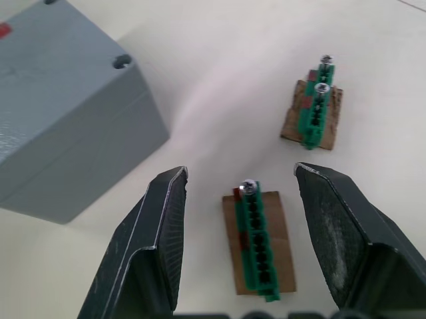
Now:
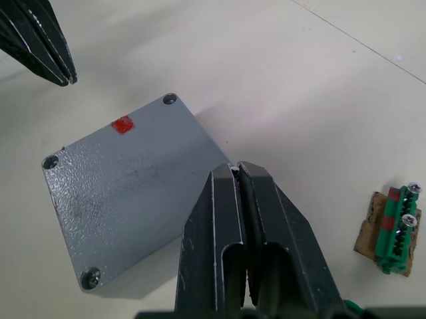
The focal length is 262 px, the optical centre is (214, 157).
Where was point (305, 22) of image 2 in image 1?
out of view
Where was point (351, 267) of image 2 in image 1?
[278, 152]
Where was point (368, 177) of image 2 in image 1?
[289, 69]
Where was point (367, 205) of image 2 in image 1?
[290, 93]
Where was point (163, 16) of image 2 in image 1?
out of view
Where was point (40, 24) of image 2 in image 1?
out of view
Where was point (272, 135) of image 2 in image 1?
[192, 47]
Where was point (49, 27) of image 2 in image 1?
out of view
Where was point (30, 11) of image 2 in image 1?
out of view
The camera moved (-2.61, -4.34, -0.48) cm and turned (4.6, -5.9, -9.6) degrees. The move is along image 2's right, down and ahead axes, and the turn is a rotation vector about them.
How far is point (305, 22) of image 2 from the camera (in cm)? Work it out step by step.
Same point in image 1: out of view, so can't triangulate
Depth ≈ 24.3 cm
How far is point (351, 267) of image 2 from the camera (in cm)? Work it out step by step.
Same point in image 1: (278, 152)
Lens distortion: small
With the camera's turn undone = (278, 152) rotated by (-4.6, 5.9, 9.6) degrees = (306, 187)
Disparity in y = 187 − 267 = -80 px
Pixels from centre = 187 − 157 = 30 px
Depth = (focal length × move down − pixels from centre × move ahead) / disparity = (262 × (-4.34) − 30 × (-0.48)) / (-80) = (-1137.08 − (-14.4)) / (-80) = -1122.68 / (-80) = 14.0 cm
